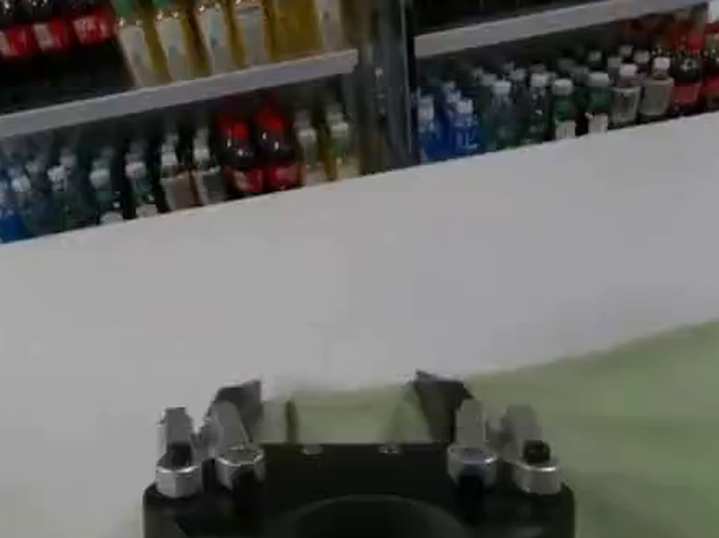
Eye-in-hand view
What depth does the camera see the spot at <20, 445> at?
Around 22.9 cm

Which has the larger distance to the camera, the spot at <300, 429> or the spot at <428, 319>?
The spot at <428, 319>

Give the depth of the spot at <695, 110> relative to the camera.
Around 124.9 cm

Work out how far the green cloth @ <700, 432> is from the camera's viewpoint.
Around 21.5 cm

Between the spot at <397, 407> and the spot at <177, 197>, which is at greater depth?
The spot at <177, 197>

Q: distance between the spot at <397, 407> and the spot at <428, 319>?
Around 6.0 cm

